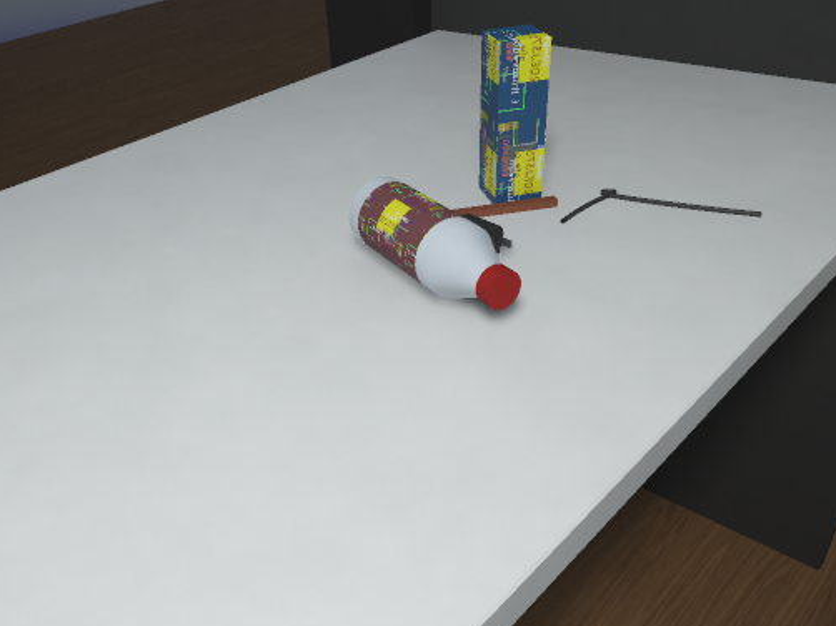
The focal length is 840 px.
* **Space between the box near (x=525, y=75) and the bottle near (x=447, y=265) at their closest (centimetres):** 9
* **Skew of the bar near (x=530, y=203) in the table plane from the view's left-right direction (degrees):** 13
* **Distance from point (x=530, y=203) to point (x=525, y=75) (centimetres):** 11
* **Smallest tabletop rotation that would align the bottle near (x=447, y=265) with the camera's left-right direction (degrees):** 57
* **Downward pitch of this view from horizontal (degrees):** 31
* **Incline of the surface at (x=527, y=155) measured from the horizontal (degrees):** 90
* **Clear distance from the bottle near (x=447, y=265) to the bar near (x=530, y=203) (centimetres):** 3
